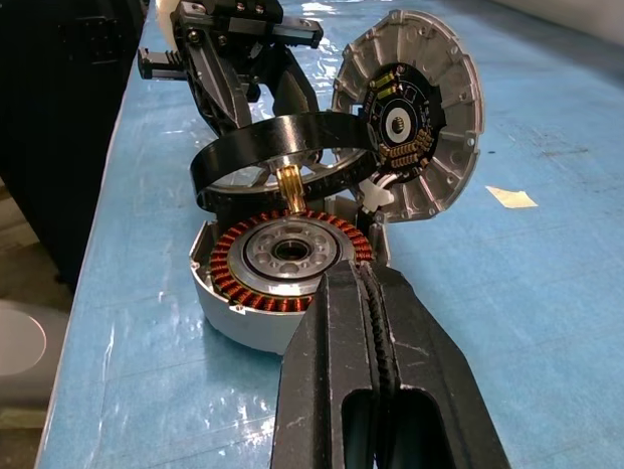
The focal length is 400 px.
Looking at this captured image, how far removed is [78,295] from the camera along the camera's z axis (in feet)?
0.669

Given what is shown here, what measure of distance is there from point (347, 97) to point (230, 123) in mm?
64

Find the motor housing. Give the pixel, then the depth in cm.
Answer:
[280,262], 16.9 cm

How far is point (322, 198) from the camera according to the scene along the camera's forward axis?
20.3 cm

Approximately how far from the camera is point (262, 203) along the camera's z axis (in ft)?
0.644

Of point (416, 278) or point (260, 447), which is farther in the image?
point (416, 278)

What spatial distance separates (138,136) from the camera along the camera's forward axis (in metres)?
0.334

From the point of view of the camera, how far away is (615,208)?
27.6 centimetres

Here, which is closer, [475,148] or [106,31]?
[475,148]

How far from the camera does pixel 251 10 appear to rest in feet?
0.631

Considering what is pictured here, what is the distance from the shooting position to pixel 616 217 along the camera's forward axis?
0.878 feet

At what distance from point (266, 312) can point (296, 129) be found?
67 millimetres

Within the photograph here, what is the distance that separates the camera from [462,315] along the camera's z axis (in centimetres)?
20.0

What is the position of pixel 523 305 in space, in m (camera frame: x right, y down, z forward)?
(0.110, 0.037, 0.206)

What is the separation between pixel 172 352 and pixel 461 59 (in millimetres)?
170

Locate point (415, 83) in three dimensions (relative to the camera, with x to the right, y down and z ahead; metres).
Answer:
(0.043, -0.063, 0.164)

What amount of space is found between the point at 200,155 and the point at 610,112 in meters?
0.444

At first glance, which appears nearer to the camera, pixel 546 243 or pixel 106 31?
pixel 546 243
